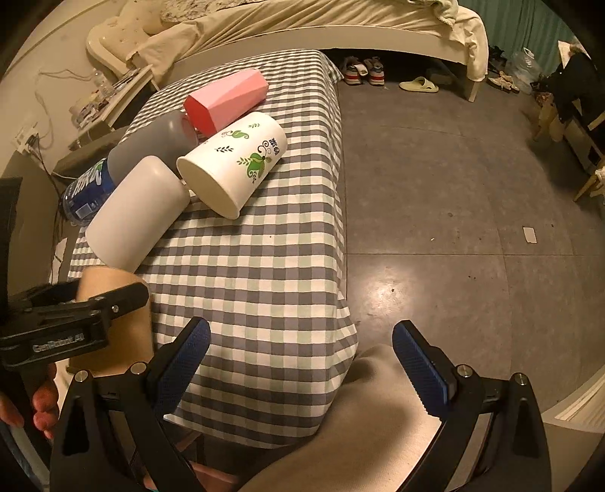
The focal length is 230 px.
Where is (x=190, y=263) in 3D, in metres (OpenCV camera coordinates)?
(-0.101, 0.008, 0.195)

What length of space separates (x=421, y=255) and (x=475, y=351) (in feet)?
1.217

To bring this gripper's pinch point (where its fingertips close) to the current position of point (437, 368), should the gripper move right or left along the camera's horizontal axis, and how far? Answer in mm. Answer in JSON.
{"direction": "right", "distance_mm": 48}

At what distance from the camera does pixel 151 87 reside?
83.3 cm

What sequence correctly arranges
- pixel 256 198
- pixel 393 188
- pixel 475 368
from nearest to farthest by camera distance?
pixel 256 198, pixel 475 368, pixel 393 188

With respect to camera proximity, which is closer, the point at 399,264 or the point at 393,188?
the point at 399,264

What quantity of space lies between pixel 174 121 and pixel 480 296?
2.832 feet

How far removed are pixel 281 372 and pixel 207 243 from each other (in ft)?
0.418

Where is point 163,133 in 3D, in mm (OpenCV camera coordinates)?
(-142, -125, 186)

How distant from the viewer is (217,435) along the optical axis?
0.140 meters

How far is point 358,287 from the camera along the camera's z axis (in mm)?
674

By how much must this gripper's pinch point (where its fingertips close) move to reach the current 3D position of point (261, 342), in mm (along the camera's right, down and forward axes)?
(-31, 29, 33)

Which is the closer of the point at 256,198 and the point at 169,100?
the point at 256,198

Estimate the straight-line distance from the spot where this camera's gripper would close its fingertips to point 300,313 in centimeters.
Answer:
3.7

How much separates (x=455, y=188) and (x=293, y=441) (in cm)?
92.9

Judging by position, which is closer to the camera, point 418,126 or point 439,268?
point 439,268

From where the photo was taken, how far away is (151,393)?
0.181 ft

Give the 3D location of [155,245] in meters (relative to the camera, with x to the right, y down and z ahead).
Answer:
(-0.153, -0.009, 0.210)

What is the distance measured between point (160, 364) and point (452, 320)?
2.456ft

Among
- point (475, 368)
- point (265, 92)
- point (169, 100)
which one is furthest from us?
point (475, 368)

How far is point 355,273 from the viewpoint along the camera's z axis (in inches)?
27.12

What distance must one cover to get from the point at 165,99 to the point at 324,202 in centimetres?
43.0

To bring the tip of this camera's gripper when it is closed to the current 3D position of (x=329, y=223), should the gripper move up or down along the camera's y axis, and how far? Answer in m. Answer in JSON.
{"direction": "up", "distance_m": 0.062}

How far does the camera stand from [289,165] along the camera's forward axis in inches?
8.40

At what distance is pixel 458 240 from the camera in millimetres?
662

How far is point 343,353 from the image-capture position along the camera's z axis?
6.96 inches

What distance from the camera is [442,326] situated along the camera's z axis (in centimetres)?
58.7
